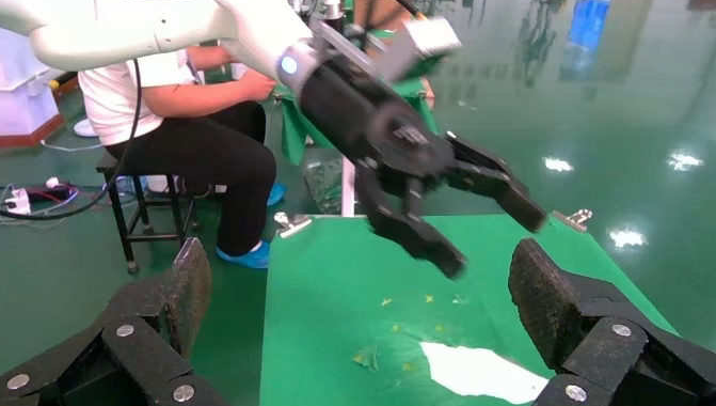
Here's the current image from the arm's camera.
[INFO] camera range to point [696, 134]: 3.27 meters
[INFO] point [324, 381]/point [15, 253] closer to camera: point [324, 381]
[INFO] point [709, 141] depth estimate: 3.16 meters
